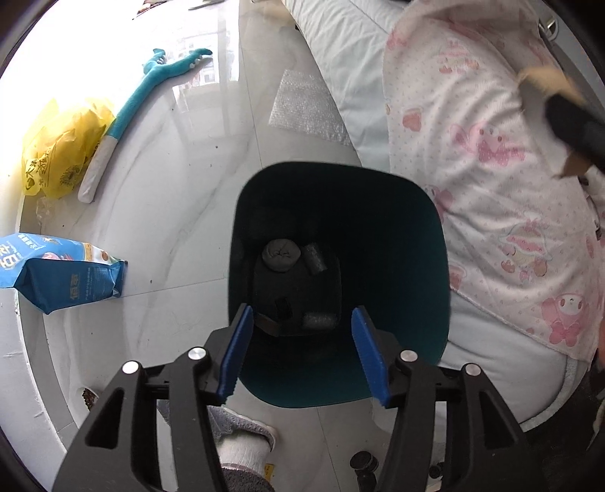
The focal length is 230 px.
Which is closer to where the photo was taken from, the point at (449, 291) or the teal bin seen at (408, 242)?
the point at (449, 291)
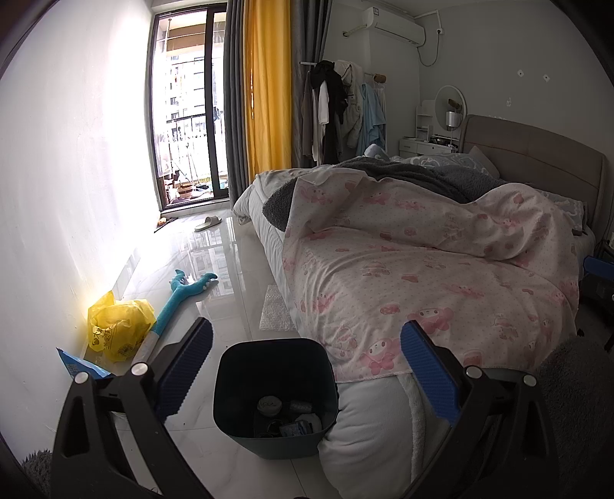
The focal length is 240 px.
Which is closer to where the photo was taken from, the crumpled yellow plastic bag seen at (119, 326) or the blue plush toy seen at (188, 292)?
the crumpled yellow plastic bag
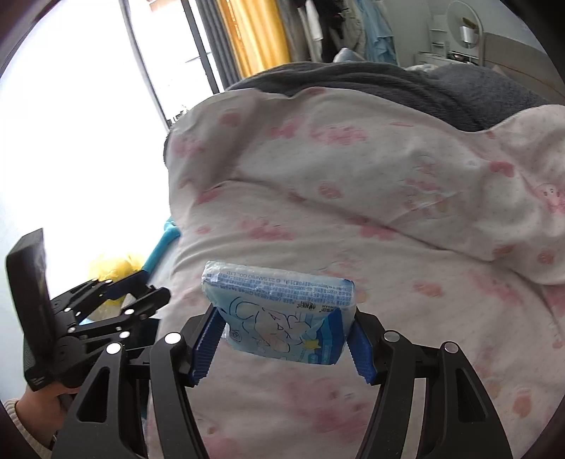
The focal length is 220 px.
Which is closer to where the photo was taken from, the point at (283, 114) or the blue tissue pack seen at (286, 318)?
the blue tissue pack seen at (286, 318)
